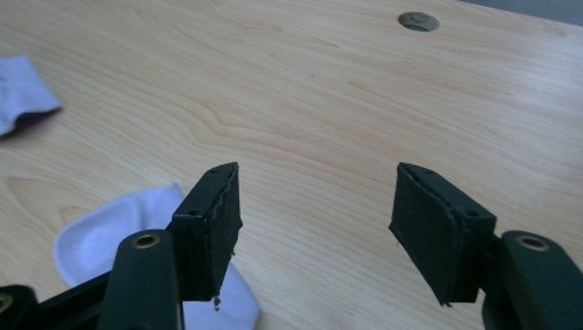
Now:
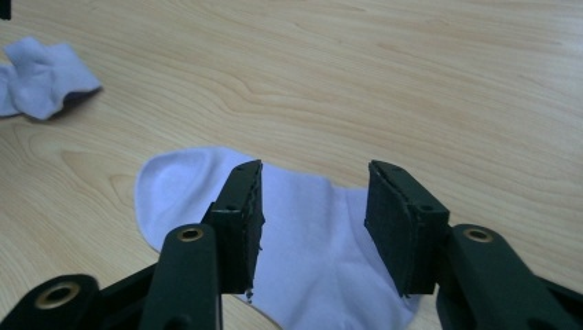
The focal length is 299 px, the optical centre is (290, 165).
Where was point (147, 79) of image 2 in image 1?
[113, 101]
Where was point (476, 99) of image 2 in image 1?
[438, 144]
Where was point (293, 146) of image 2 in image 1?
[259, 184]
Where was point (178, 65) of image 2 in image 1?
[146, 88]
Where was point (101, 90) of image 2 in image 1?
[59, 110]
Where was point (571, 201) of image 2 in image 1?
hidden
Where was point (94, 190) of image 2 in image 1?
[41, 223]
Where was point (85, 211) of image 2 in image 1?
[29, 247]
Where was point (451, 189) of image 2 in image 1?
hidden
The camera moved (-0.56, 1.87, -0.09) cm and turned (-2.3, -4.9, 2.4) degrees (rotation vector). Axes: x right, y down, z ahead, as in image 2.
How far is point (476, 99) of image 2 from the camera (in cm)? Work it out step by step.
In image 1: (438, 144)
Lens distortion: small
Without the rotation = (438, 144) rotated by (2.3, 4.9, -2.4) degrees = (471, 124)
Shift in y = 124 - 99 = 25 px
Pixels from centre = 124 - 165 = -41 px
Depth = (focal length * move down - pixels from centre * move ahead) / shift = (299 * 1.87 - (-41) * (-0.09)) / 25 = (559.13 - 3.69) / 25 = 555.44 / 25 = 22.2 cm
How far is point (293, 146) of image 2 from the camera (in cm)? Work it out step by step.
In image 1: (259, 184)
Lens distortion: small
Without the rotation = (259, 184) rotated by (2.3, 4.9, -2.4) degrees = (285, 173)
Shift in y = 173 - 146 = 27 px
Pixels from centre = 173 - 165 = 8 px
Depth = (focal length * move down - pixels from centre * move ahead) / shift = (299 * 1.87 - 8 * (-0.09)) / 27 = (559.13 - (-0.72)) / 27 = 559.85 / 27 = 20.7 cm
